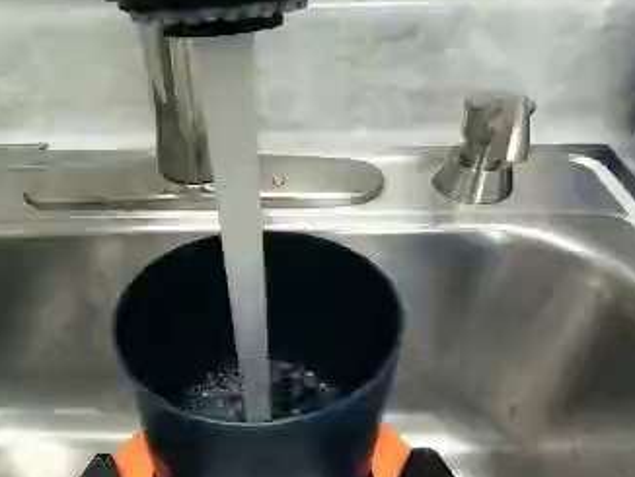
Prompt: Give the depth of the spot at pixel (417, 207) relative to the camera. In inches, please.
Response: Roughly 13.4 in from the viewpoint.

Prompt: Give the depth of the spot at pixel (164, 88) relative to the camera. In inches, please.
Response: Roughly 11.2 in from the viewpoint.

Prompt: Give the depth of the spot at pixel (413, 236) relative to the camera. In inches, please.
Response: Roughly 13.0 in from the viewpoint.

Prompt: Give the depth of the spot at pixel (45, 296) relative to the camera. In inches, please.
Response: Roughly 13.2 in from the viewpoint.

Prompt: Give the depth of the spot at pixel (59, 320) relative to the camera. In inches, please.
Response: Roughly 13.6 in from the viewpoint.

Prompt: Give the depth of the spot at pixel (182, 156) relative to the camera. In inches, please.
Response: Roughly 12.3 in from the viewpoint.

